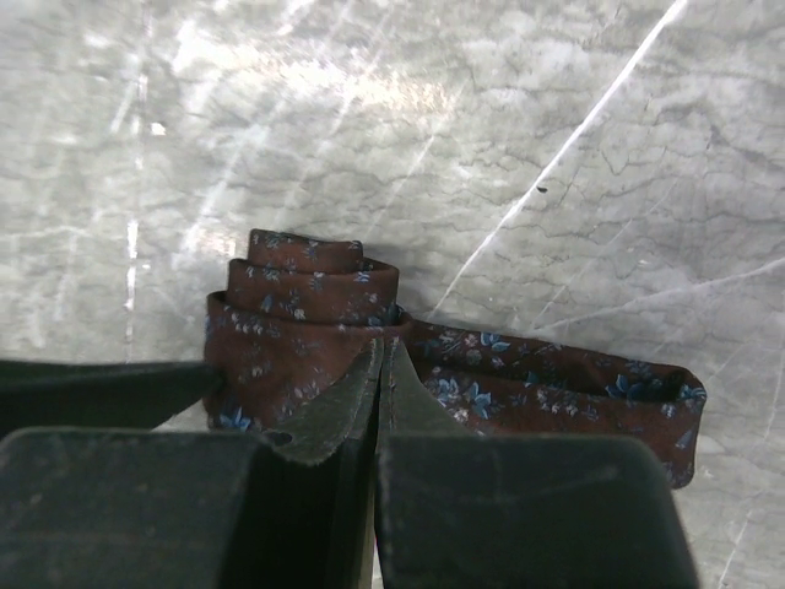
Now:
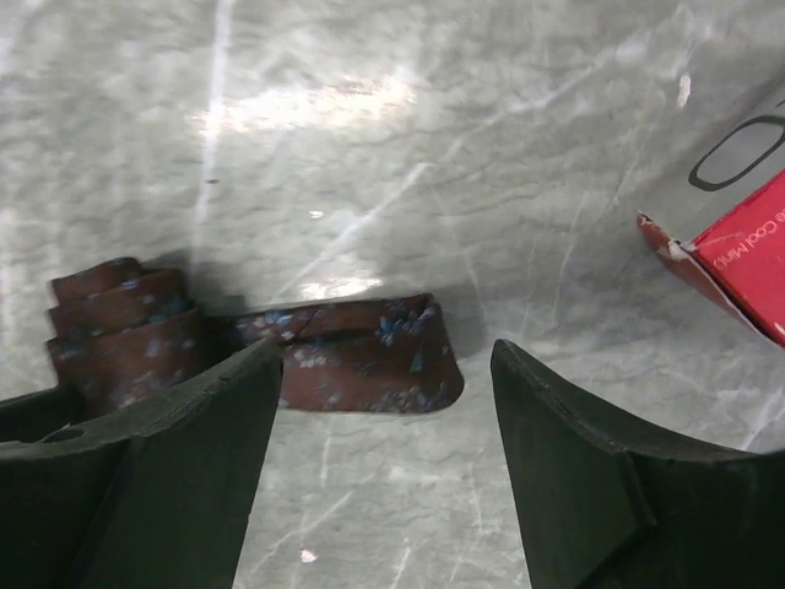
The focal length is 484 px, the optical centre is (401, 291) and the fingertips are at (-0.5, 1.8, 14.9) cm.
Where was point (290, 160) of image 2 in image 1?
[645, 201]
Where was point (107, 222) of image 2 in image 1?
[382, 184]
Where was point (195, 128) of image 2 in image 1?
[552, 129]
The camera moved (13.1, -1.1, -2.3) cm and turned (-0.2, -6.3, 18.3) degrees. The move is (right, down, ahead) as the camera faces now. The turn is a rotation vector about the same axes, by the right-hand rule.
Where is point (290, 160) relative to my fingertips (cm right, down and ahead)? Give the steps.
Same point in image 1: (645, 201)
Lens distortion: small
With the camera's turn undone = (645, 201) rotated by (0.2, 6.3, -18.3) degrees = (671, 108)
Shift in x = 671 - 290 = 381 px
Pixels from centre = 671 - 401 = 270 px
Depth = (focal length × move right - pixels from centre × move ahead) / shift = (484 × 13.1 - 270 × (-2.3)) / 381 = (6340.4 - (-621)) / 381 = 6961.4 / 381 = 18.3 cm
Right of the camera = (x - centre x) × depth / focal length = (290 - 401) × 18.3 / 484 = -4.2 cm
Down from the camera = (y - centre y) × depth / focal length = (160 - 291) × 18.3 / 484 = -5.0 cm
From the fingertips = (right, down, depth) - fingertips = (-4.2, -5.0, 18.3) - (-0.5, 1.8, 14.9) = (-3.7, -6.8, 3.4) cm
Between the fingers? no
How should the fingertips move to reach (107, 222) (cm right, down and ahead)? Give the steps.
Same point in image 1: (382, 184)
Lens distortion: small
With the camera's turn undone = (382, 184) rotated by (0.2, 6.3, -18.3) degrees = (401, 185)
Shift in x = 401 - 107 = 294 px
Pixels from centre = 401 - 401 = 0 px
Depth = (focal length × move right - pixels from centre × move ahead) / shift = (484 × 13.1 - 0 × (-2.3)) / 294 = (6340.4 - 0) / 294 = 6340.4 / 294 = 21.6 cm
Right of the camera ≈ -13.3 cm
Down from the camera ≈ -3.1 cm
From the fingertips = (right, down, depth) - fingertips = (-13.3, -3.1, 21.6) - (-0.5, 1.8, 14.9) = (-12.8, -4.9, 6.7) cm
Between the fingers? no
